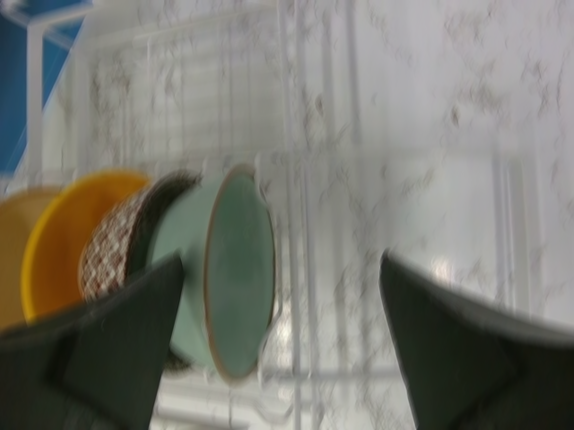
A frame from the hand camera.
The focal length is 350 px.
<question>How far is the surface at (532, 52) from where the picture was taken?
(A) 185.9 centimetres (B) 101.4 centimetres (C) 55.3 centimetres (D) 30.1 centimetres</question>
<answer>D</answer>
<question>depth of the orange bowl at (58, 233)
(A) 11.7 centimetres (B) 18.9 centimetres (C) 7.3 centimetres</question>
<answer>B</answer>
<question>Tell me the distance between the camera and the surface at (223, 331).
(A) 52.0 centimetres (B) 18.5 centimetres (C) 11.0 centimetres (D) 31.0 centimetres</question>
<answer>B</answer>
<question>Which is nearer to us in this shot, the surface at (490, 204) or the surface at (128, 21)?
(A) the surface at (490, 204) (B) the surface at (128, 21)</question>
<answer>A</answer>
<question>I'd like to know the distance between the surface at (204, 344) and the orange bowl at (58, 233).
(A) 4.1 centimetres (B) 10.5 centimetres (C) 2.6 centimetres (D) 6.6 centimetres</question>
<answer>B</answer>
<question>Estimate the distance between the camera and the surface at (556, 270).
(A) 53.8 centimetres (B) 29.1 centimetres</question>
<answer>B</answer>
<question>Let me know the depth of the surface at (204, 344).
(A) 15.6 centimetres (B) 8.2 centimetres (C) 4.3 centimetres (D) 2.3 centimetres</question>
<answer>A</answer>
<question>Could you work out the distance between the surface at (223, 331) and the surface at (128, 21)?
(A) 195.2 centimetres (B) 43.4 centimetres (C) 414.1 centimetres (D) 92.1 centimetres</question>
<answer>B</answer>
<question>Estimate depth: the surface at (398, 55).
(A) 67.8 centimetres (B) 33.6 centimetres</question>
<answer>B</answer>
